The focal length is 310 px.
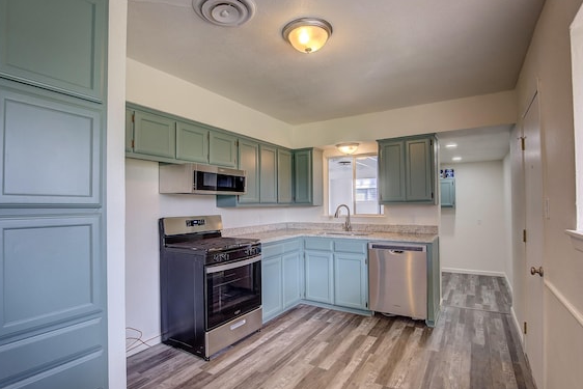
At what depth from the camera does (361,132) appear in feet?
14.0

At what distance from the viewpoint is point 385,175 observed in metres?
4.01

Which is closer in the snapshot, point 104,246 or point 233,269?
point 104,246

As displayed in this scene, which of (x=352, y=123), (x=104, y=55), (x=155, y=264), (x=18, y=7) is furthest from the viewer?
(x=352, y=123)

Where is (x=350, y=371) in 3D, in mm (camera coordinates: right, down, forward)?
(467, 1418, 2434)

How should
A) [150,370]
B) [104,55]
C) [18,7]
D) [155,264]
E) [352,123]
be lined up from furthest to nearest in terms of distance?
[352,123] → [155,264] → [150,370] → [104,55] → [18,7]

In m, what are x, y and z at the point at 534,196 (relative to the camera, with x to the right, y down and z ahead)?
(1.79, 0.02, 2.31)

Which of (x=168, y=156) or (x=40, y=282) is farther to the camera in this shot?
(x=168, y=156)

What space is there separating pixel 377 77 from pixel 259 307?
2.59 meters

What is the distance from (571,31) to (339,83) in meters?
1.95

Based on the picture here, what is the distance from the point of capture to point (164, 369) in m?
2.46

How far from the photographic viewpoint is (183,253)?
2769 millimetres

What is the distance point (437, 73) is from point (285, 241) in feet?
7.79

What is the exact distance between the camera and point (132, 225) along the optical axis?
2711 mm

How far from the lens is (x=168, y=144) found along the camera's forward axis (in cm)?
273

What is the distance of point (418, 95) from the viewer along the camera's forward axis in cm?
355

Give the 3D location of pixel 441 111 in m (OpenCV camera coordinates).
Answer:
(1.80, -1.00, 3.76)

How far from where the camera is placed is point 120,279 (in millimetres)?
1708

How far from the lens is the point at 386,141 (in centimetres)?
402

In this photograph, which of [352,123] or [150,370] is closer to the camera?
[150,370]

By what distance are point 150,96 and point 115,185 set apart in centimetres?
138

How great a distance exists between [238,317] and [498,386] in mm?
2129

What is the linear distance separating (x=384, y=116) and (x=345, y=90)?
3.31 feet
